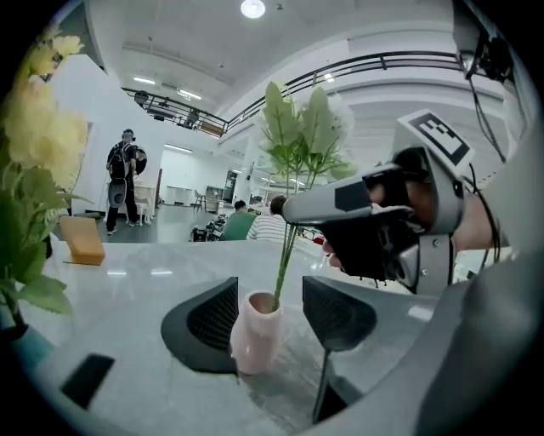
Question: Which one is more distant from the lens: the spot at [386, 232] or the spot at [215, 226]?
Answer: The spot at [215, 226].

Question: Which one is more distant from the lens: the spot at [255, 163] or the spot at [313, 299]?
Answer: The spot at [255, 163].

Question: Which one is more distant from the lens: the spot at [235, 105] or the spot at [366, 192]?
Answer: The spot at [235, 105].

Question: Estimate the distance between the camera and the spot at [336, 273]. In mm, please. A rough figure will do. Write numbers in words.
Answer: Four hundred forty-four millimetres.

